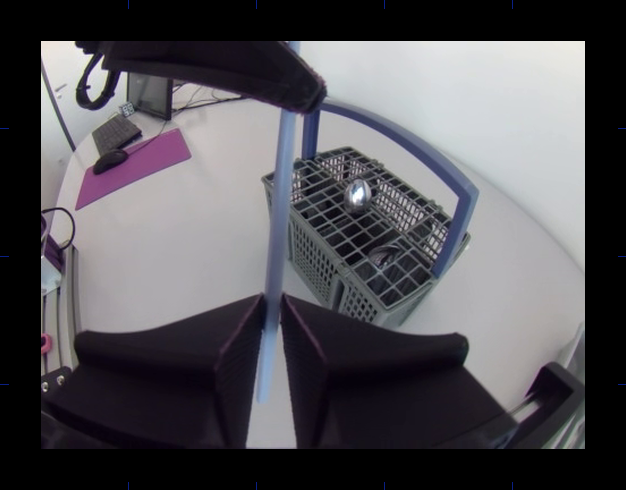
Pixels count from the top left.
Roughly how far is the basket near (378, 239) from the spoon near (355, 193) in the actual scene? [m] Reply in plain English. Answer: Approximately 0.05 m.
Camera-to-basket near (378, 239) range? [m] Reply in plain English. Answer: Estimated at 0.25 m.
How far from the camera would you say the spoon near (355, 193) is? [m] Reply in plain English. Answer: The depth is 0.26 m.
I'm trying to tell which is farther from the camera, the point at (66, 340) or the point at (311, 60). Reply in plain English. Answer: The point at (311, 60) is the farther one.
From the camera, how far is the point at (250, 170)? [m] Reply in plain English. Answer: About 0.52 m.
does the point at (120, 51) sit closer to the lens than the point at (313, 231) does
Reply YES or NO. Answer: YES.
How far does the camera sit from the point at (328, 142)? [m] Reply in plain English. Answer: Depth: 0.61 m.
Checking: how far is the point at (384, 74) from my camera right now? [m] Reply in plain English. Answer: 0.63 m.
